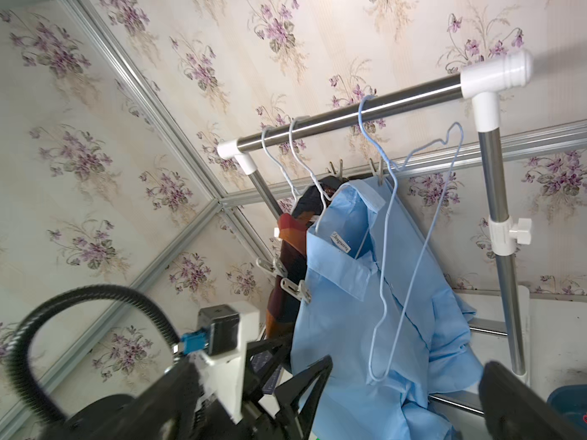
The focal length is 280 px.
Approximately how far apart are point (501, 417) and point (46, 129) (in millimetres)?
867

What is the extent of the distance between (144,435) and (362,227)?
0.45 m

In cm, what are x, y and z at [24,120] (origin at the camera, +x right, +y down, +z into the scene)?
(-53.3, -18.8, 65.6)

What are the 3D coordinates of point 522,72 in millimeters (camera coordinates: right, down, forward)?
(202, -122, 221)

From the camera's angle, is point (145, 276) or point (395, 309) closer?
point (395, 309)

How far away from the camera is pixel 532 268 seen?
59.5cm

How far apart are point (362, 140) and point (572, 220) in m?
0.46

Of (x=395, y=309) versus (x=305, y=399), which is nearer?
(x=305, y=399)

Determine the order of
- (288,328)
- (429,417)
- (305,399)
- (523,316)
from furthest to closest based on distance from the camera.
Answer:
(523,316) → (429,417) → (288,328) → (305,399)

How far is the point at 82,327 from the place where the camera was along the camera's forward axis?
2.315ft

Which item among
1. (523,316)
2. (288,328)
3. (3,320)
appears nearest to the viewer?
(288,328)

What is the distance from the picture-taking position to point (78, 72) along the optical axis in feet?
2.37

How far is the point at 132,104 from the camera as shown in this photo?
2.628ft

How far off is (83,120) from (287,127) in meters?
0.58

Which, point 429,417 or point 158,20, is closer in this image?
point 429,417

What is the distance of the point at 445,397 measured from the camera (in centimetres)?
53.8

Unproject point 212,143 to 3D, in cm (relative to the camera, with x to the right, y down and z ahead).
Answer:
(-22.2, -20.2, 84.2)

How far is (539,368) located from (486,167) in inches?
19.03

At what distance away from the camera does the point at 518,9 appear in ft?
1.22

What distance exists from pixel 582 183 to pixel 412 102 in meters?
0.45

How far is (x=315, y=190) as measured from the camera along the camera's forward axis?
0.53 m

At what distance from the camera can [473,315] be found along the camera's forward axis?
639 mm

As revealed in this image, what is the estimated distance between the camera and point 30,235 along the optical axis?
25.85 inches
